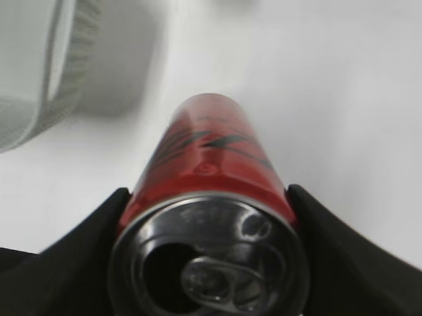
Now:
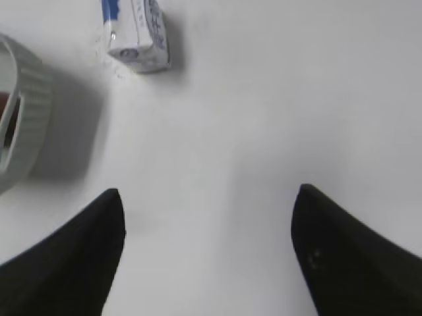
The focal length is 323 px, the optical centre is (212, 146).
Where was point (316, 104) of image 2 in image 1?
[397, 55]
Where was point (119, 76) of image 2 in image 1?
[172, 12]
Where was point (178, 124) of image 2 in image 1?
[237, 72]
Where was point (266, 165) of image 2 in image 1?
[332, 123]
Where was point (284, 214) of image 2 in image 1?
[347, 177]
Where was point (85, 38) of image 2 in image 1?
out of view
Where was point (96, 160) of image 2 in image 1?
[143, 109]
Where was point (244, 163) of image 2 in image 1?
[309, 119]
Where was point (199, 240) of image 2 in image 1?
hidden
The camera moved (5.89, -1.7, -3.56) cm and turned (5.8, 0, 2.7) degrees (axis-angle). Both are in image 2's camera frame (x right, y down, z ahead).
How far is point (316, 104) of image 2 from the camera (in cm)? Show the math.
Match in image 1: (397, 55)
Lens distortion: small
With the camera's turn undone = (397, 55) rotated by (-5.8, 0, -2.7) degrees = (389, 81)
Shift in x = 389 - 316 = 73 px
Pixels from centre = 389 - 212 = 177 px
Depth = (focal length * move right - pixels from centre * move ahead) / shift = (323 * 5.89 - 177 * (-3.56)) / 73 = (1902.47 - (-630.12)) / 73 = 2532.59 / 73 = 34.7 cm
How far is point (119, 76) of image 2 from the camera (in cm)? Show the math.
Match in image 1: (172, 12)
Lens distortion: small
With the camera's turn undone = (172, 12) rotated by (-5.8, 0, -2.7) degrees = (168, 51)
Shift in x = 168 - 119 = 49 px
Pixels from centre = 168 - 212 = -44 px
Depth = (focal length * move right - pixels from centre * move ahead) / shift = (323 * 5.89 - (-44) * (-3.56)) / 49 = (1902.47 - 156.64) / 49 = 1745.83 / 49 = 35.6 cm
